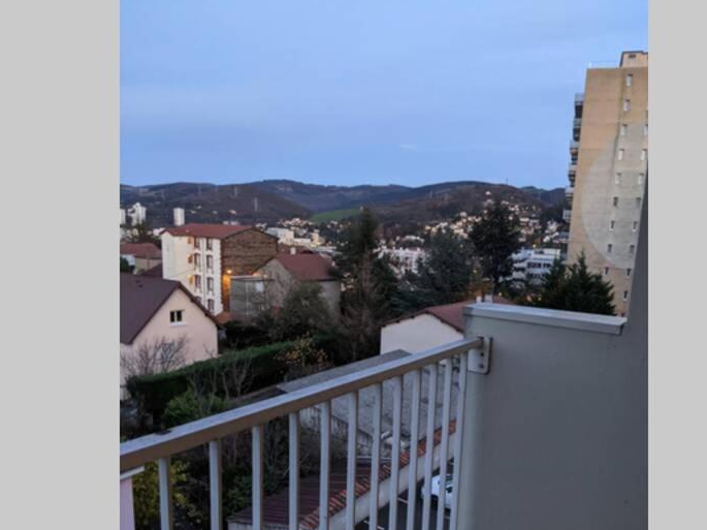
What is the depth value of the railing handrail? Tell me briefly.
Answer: Depth: 2.58 m.
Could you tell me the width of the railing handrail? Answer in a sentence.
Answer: My estimate is 0.07 m.
